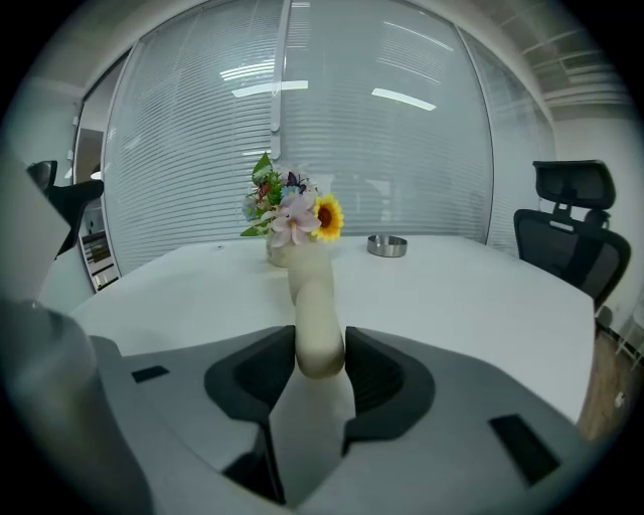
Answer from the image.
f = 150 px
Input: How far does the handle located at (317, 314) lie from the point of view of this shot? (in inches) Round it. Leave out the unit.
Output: 4
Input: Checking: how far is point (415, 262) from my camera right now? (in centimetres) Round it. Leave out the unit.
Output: 30
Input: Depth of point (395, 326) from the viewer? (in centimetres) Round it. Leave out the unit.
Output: 14
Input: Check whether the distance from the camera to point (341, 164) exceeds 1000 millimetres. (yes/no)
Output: No.
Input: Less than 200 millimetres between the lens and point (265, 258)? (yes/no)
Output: No.
